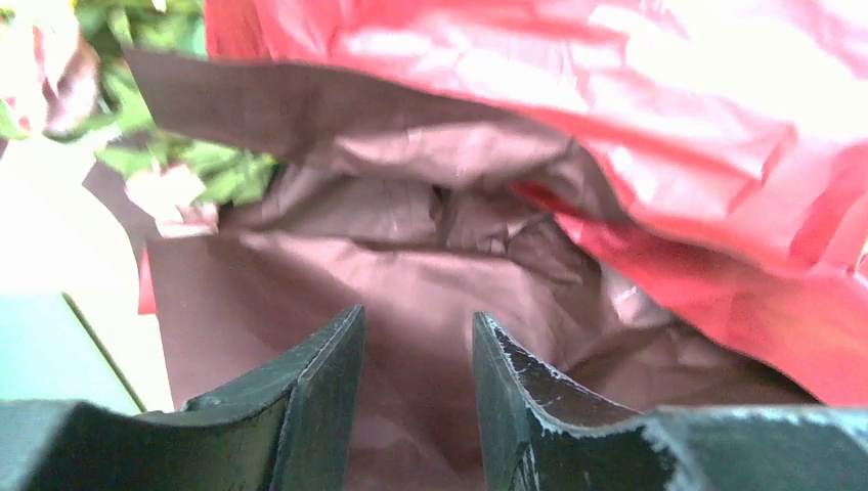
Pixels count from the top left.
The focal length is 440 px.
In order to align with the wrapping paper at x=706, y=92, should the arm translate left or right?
That's right.

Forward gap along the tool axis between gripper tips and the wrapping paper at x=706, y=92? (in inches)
About 4.6 inches.

